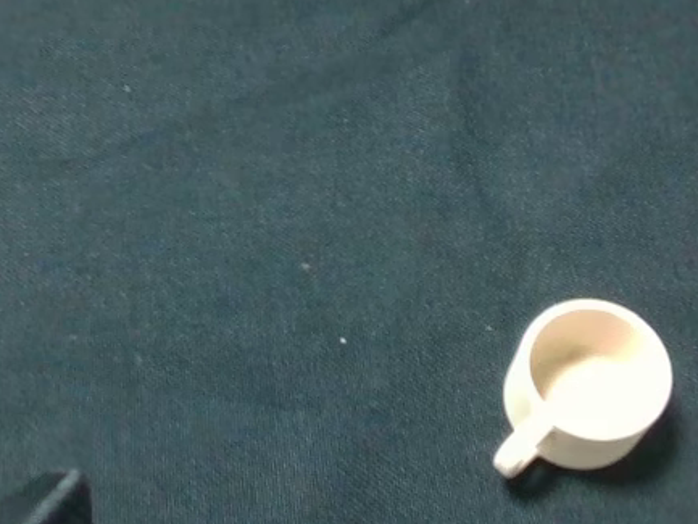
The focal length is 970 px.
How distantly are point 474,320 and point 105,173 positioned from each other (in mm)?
168

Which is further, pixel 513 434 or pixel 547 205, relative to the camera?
pixel 547 205

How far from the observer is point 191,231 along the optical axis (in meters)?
0.41

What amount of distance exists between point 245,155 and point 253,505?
0.517ft

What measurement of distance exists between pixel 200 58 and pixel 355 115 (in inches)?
3.05

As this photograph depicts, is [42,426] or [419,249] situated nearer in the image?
[42,426]

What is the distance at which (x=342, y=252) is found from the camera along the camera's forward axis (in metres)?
0.40

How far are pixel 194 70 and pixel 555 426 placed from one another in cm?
23.6

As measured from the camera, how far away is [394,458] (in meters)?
0.36

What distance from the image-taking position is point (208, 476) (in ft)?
1.15

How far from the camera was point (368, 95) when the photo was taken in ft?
1.48

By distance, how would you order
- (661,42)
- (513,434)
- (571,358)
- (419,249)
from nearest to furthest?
(513,434), (571,358), (419,249), (661,42)

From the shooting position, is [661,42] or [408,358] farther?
[661,42]

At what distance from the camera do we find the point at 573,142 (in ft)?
1.45

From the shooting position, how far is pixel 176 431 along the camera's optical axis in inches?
14.15

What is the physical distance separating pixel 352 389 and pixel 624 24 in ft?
0.78

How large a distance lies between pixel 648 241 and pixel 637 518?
122mm

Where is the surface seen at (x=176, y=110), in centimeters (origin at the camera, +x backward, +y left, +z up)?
(-44.1, 7.7, 6.7)

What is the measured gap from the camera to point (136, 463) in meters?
0.35

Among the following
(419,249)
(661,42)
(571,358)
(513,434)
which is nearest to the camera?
(513,434)

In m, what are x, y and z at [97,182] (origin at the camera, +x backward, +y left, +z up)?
(-0.418, 0.106, 0.033)

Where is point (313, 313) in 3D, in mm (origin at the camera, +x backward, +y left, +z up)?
(-388, 14, -21)

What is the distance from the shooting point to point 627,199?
426 millimetres
